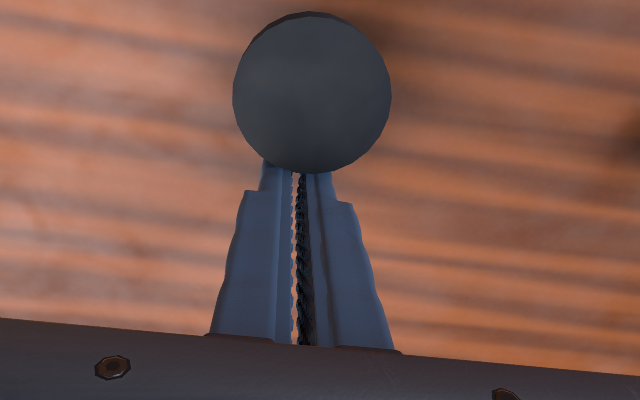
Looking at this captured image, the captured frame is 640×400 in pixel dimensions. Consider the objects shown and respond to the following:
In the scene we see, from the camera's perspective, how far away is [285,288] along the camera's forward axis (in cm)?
11.2

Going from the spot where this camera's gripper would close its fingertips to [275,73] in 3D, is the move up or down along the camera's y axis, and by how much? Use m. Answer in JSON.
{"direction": "up", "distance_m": 0.033}

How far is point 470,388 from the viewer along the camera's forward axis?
0.249ft

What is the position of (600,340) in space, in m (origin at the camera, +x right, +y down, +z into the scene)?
(0.165, 0.083, 0.287)

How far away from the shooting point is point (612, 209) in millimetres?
246

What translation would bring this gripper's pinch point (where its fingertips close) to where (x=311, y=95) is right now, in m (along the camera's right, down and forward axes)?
(0.008, -0.027, -0.043)

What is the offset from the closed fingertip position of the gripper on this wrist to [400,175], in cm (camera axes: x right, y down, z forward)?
(4.9, -0.3, 2.3)

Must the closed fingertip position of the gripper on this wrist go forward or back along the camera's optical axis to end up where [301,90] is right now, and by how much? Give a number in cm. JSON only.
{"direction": "back", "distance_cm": 4.4}

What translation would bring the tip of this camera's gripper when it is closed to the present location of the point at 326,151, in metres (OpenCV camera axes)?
(0.014, -0.009, -0.034)

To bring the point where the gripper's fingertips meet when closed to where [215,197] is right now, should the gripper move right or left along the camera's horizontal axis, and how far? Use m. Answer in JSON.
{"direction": "left", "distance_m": 0.038}

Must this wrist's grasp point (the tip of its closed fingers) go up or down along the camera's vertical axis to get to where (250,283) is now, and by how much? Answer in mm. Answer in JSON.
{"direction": "down", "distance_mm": 27}

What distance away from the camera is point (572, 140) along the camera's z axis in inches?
8.96

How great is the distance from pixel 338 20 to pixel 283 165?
0.054 metres

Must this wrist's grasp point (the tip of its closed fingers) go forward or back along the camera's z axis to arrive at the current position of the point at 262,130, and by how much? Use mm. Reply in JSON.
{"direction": "back", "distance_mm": 38}

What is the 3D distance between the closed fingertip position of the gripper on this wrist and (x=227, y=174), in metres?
0.037

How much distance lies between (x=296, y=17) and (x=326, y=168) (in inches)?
2.11

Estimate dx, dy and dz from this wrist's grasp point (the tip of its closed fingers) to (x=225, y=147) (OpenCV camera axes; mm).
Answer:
(-31, -15, 12)

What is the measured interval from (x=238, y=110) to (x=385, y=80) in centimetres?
5.2

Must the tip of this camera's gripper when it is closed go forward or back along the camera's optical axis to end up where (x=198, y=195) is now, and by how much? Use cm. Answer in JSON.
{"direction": "forward", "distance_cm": 2.2}

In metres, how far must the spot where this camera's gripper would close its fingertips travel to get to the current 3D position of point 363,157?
0.038
